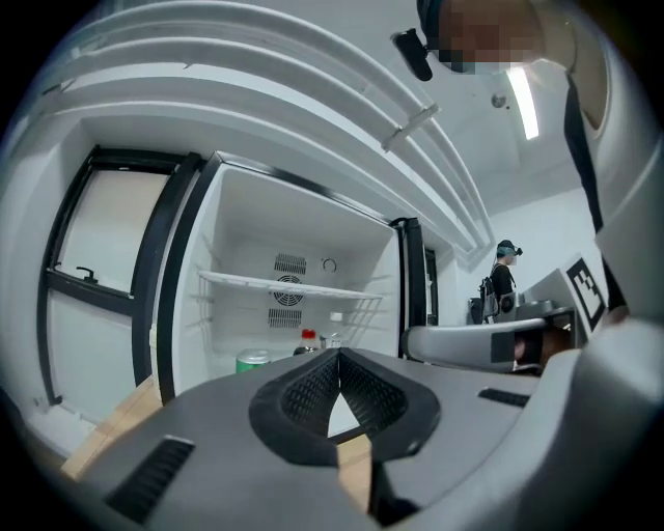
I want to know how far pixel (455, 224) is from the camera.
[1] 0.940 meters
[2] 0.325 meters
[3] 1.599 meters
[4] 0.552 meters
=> 3
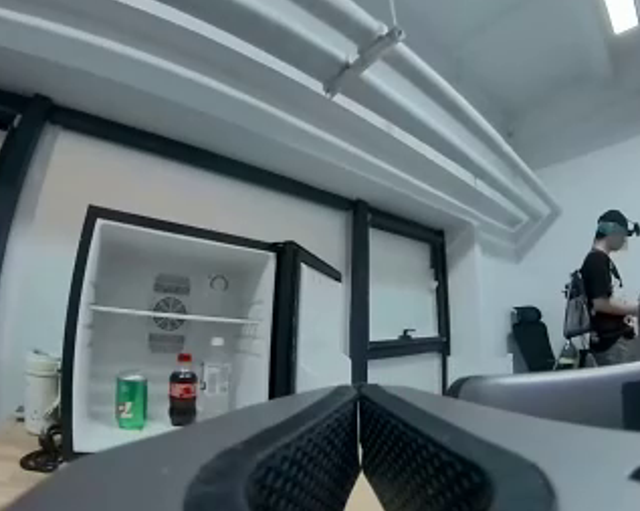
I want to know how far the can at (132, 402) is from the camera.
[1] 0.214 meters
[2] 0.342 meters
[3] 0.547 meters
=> 3
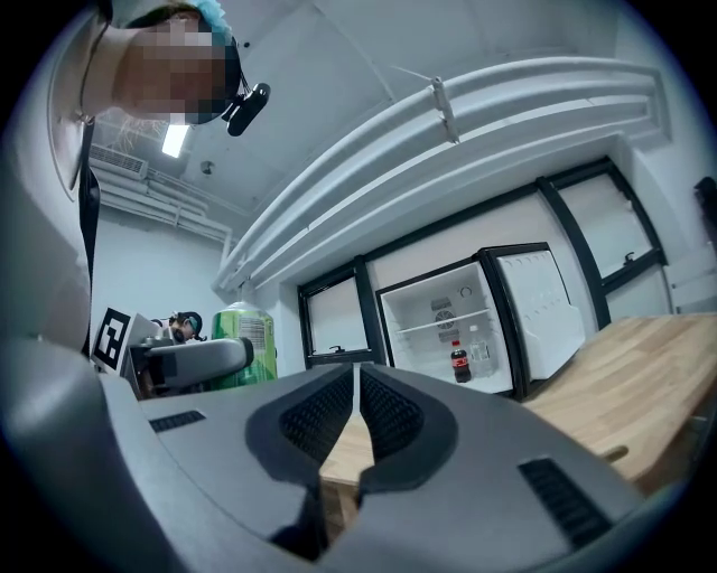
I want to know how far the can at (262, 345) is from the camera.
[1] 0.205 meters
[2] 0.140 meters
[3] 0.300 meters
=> 2
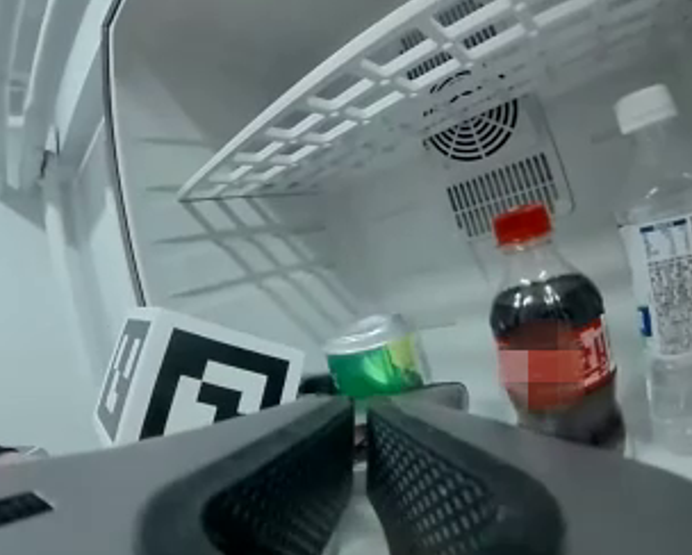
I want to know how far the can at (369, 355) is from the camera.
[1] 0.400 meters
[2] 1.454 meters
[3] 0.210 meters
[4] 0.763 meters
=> 3
